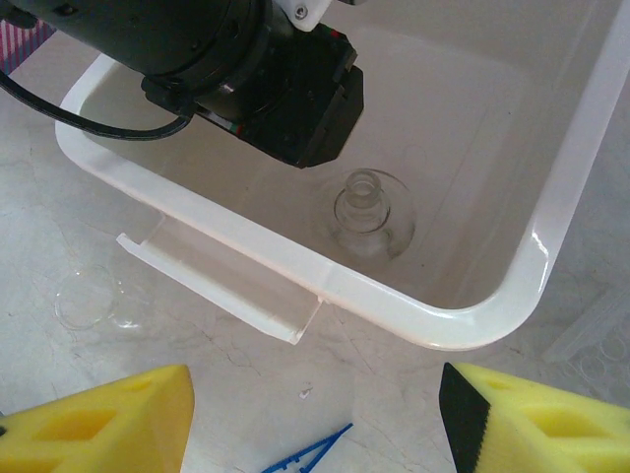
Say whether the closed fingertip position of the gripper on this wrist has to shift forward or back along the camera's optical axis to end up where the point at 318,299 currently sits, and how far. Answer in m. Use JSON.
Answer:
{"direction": "forward", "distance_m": 0.076}

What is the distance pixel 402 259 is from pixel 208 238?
17.9 centimetres

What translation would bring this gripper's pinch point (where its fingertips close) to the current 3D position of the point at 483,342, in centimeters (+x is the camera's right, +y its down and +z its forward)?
(5.6, 0.0, 3.5)

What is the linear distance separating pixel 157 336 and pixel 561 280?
12.82 inches

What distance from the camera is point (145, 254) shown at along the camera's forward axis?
0.174 metres

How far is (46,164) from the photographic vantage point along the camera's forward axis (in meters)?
0.410

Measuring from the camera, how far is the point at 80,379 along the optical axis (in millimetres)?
320

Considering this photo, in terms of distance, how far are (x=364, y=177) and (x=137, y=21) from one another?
0.529 ft

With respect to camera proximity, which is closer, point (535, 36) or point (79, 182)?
point (535, 36)

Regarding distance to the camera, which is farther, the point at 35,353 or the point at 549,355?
the point at 35,353

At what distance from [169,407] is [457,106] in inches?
14.19

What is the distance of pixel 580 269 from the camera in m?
0.294

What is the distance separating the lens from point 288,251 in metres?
0.150

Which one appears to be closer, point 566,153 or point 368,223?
point 566,153

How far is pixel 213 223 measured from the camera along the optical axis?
0.160 metres

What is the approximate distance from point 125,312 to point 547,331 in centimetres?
34.0

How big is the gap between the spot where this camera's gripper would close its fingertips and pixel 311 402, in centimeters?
21.4

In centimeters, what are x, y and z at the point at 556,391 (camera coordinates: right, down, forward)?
(4.7, 3.0, 7.4)

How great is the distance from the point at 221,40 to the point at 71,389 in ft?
1.036

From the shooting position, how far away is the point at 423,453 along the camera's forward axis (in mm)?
266

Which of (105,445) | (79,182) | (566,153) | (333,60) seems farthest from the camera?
(79,182)

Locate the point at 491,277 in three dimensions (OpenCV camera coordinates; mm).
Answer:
(70, 15, 148)

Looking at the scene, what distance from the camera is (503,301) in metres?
0.131

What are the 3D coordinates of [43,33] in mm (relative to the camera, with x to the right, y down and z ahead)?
(-358, -275, 515)

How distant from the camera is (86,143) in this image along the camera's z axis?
0.184 metres

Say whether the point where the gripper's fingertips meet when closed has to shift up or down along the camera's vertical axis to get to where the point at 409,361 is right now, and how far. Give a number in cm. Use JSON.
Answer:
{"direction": "down", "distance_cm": 5.7}

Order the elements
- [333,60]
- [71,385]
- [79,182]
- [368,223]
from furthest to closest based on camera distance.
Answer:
[79,182] → [71,385] → [368,223] → [333,60]
